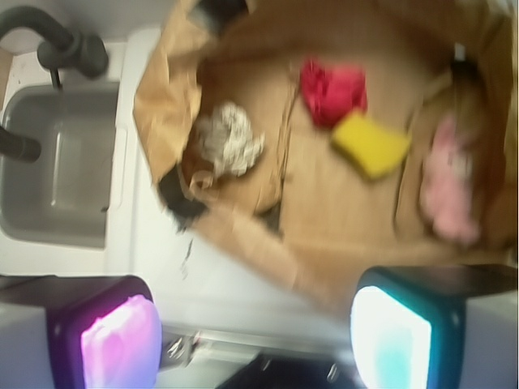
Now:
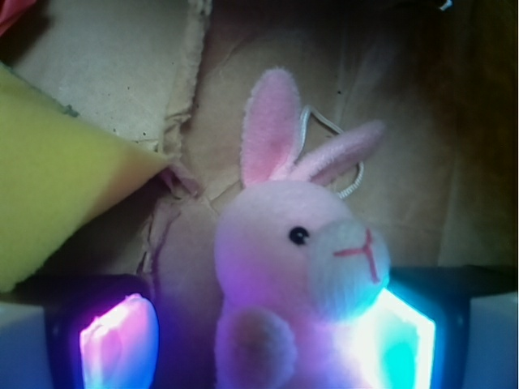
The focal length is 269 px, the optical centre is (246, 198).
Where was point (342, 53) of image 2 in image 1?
[455, 106]
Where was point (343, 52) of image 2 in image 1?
[455, 105]
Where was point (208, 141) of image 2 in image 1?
[415, 137]
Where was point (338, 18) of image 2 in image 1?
[453, 93]
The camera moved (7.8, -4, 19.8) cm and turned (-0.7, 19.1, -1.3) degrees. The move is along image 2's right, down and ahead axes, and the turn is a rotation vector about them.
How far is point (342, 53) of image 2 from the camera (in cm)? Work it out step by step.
In image 1: (455, 106)
Lens distortion: too large to triangulate
Depth ≈ 7.9 cm
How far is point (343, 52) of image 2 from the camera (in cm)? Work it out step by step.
In image 1: (455, 105)
Lens distortion: too large to triangulate
Depth ≈ 7.9 cm
